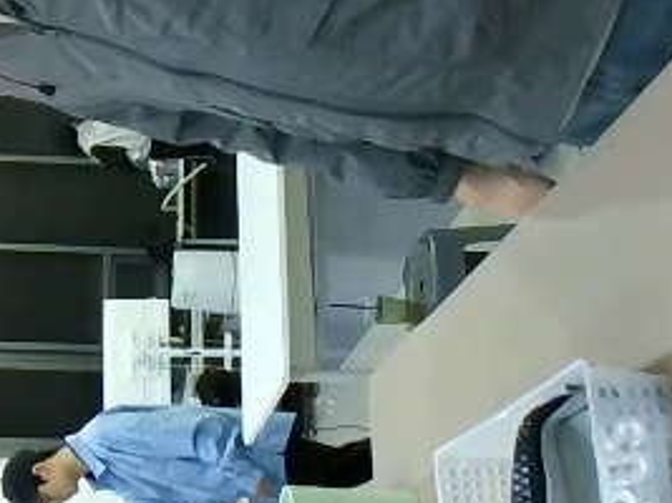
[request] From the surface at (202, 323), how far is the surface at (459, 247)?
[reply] Just about 2.60m.
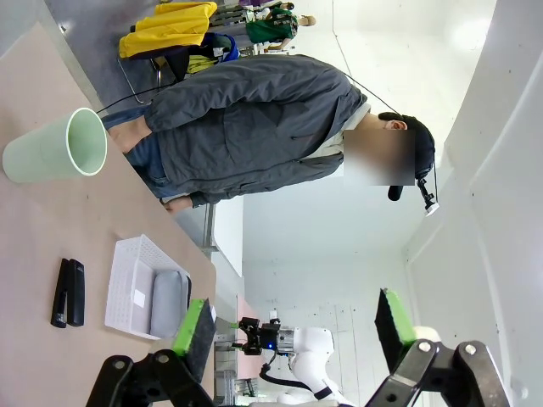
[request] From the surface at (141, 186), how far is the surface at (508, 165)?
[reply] Just about 2.02m.
